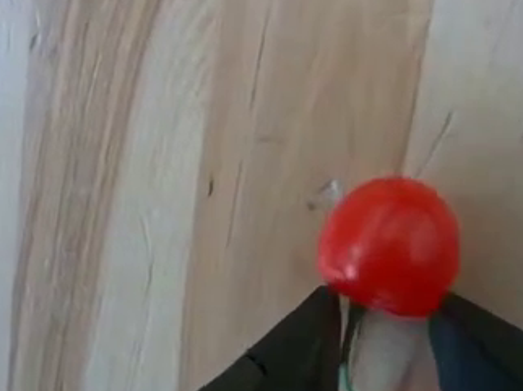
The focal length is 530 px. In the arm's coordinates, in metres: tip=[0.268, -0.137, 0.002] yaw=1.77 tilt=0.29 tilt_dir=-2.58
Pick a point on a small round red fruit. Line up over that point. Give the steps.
Small round red fruit: at (389, 245)
Where the gripper would land: (387, 310)
Offset right in the picture ≈ 0.000 m
Offset up in the picture ≈ 0.016 m
Picture right, in the arm's axes = (cos(yaw), sin(yaw)) = (cos(1.77), sin(1.77)) = (-0.198, 0.980)
Picture up, in the arm's axes = (-sin(yaw), cos(yaw)) = (-0.980, -0.198)
Move = offset right × picture right + offset up × picture up = 0.000 × (-0.198, 0.980) + 0.016 × (-0.980, -0.198) = (-0.016, -0.003) m
Goal = tip + move = (0.268, -0.137) + (-0.016, -0.003) = (0.252, -0.140) m
Length of the move = √((-0.016)² + (-0.003)²) = 0.016 m
Lined up already (within 0.02 m)? 0.016 < 0.02, so yes
